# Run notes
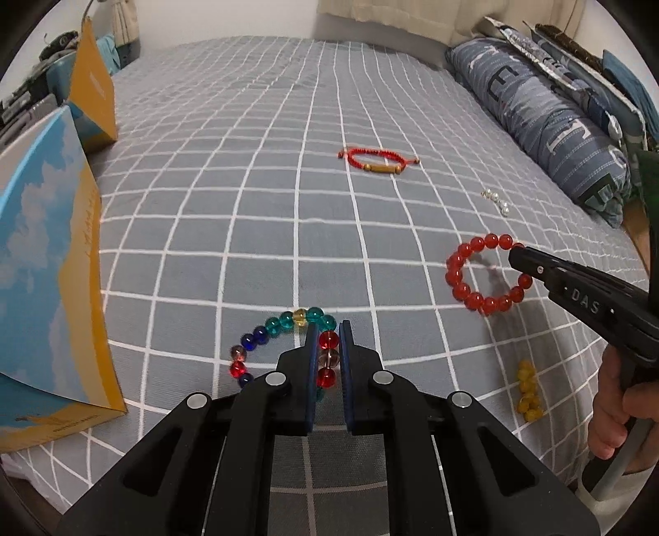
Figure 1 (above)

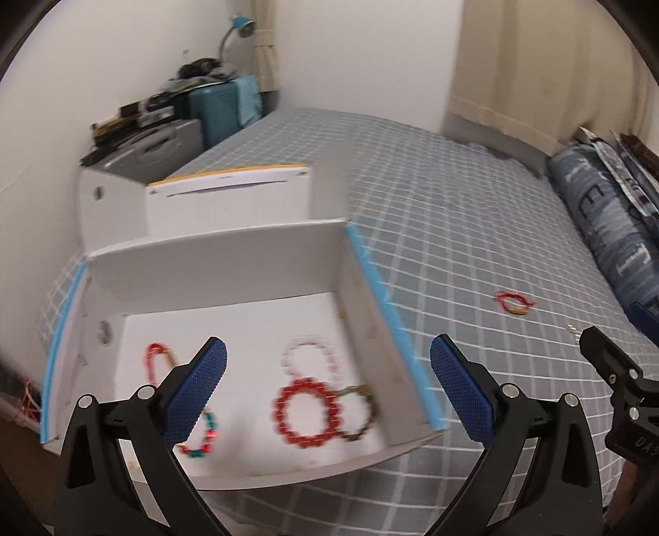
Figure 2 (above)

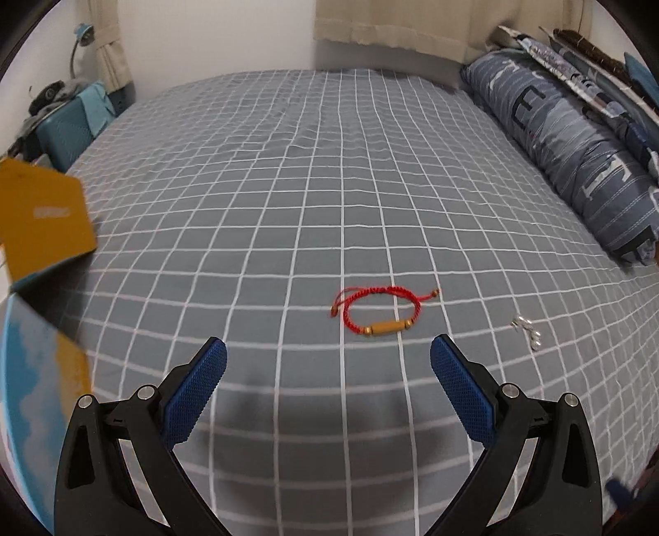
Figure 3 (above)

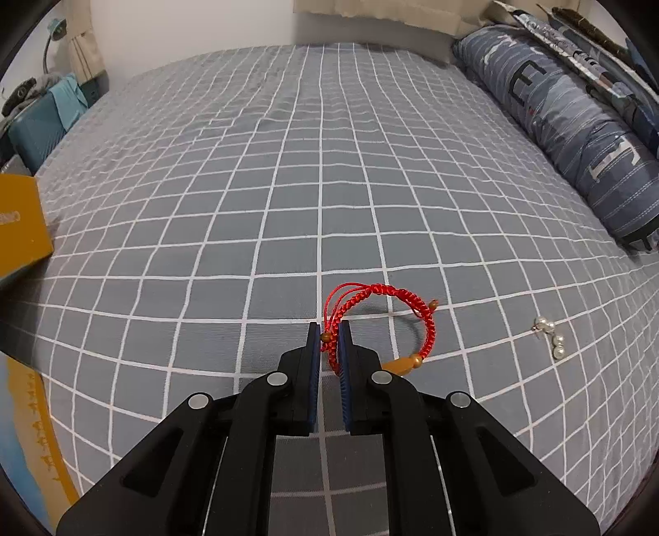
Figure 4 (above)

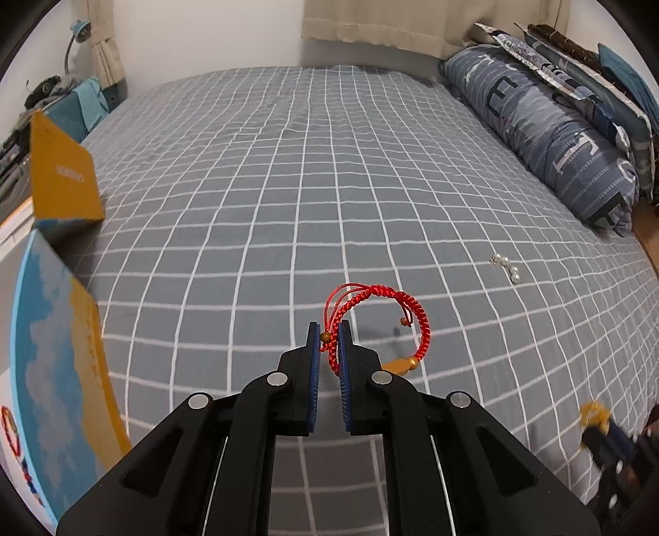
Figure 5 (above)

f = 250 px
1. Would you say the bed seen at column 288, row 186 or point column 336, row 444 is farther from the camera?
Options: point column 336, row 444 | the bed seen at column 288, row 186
the bed seen at column 288, row 186
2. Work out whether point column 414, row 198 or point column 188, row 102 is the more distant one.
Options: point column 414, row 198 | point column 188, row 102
point column 188, row 102
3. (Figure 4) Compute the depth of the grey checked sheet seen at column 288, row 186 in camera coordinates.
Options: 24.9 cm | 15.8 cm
24.9 cm
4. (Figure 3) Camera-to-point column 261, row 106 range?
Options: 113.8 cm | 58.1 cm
58.1 cm
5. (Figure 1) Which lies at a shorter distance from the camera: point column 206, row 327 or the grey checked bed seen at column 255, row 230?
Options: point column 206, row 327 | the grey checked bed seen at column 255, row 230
point column 206, row 327
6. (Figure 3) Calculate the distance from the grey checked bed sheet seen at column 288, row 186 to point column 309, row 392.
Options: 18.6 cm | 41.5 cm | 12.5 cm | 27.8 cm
27.8 cm
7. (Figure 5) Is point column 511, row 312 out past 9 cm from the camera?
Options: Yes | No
Yes
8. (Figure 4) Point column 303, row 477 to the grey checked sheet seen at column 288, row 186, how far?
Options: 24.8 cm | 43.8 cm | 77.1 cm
24.8 cm
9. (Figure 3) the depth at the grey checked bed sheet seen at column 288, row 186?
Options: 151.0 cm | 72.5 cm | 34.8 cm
34.8 cm
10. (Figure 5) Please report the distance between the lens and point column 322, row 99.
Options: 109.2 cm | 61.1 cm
61.1 cm
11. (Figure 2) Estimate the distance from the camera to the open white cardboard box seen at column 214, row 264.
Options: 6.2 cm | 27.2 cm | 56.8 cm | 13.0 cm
27.2 cm
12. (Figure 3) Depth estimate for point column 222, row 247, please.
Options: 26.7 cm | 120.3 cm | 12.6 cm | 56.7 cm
26.7 cm
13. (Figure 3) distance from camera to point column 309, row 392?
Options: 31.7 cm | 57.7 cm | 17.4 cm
17.4 cm
